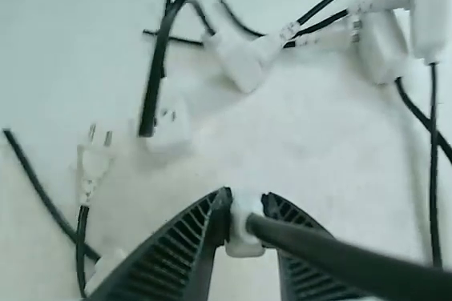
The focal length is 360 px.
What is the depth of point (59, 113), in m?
0.273
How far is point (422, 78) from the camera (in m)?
0.256
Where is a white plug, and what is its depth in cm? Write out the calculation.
Location: (381, 45)
Endpoints: (373, 13), (391, 83)
Apparent size = √((391 - 373)² + (83 - 13)²) = 72 px
Actual size ≈ 4.9 cm
Depth = focal length · actual size / apparent size = 360 · 4.9 / 72 = 24.5 cm
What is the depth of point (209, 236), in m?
0.113
